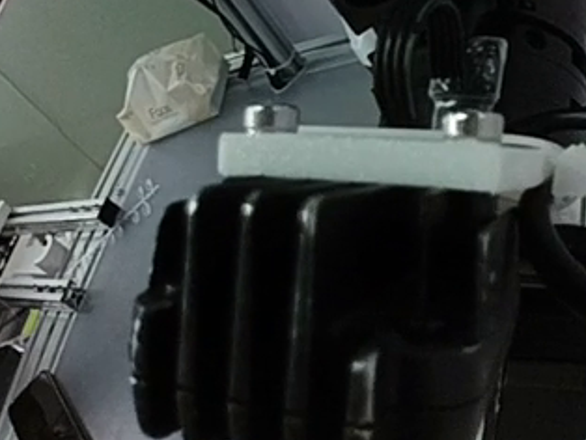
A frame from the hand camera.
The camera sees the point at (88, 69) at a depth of 158 cm.
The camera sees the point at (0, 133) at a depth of 183 cm.
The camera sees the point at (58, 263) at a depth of 82 cm.
